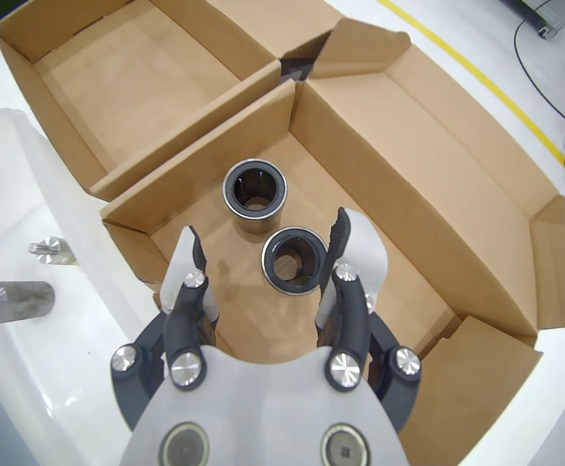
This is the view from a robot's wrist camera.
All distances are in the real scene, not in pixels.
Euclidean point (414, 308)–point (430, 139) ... 208 millimetres
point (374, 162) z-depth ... 194 millimetres
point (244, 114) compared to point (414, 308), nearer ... point (244, 114)
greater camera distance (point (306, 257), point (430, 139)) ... point (430, 139)
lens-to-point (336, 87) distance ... 216 millimetres
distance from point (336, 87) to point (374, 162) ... 93 millimetres
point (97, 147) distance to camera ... 248 millimetres
